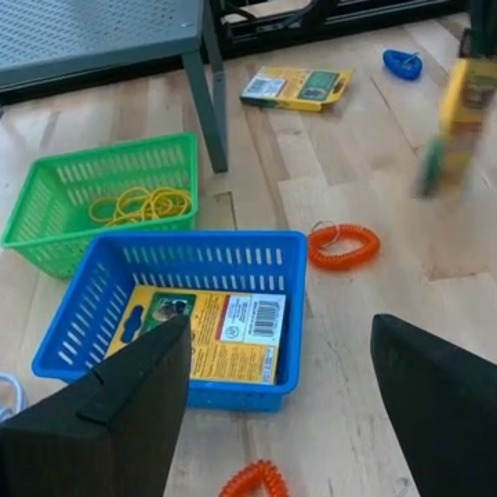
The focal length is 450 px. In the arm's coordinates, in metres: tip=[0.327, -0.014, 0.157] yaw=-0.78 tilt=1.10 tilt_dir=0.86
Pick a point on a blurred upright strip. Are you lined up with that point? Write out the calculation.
Blurred upright strip: at (459, 102)
Going straight down, the gripper lands: below the picture
Gap right in the picture ≈ 0.131 m
Gap up in the picture ≈ 0.228 m
Picture right, in the arm's axes = (cos(yaw), sin(yaw)) = (cos(-0.78), sin(-0.78)) = (0.711, -0.703)
Picture up, in the arm's axes = (-sin(yaw), cos(yaw)) = (0.703, 0.711)
Move = gap right * picture right + gap up * picture up = 0.131 * (0.711, -0.703) + 0.228 * (0.703, 0.711) = (0.253, 0.070) m
New position = tip + move = (0.327, -0.014) + (0.253, 0.070) = (0.580, 0.056) m
Distance to move = sqrt(0.253^2 + 0.070^2) = 0.263 m
Lined up (within 0.02 m)? 0.263 >= 0.02, so no
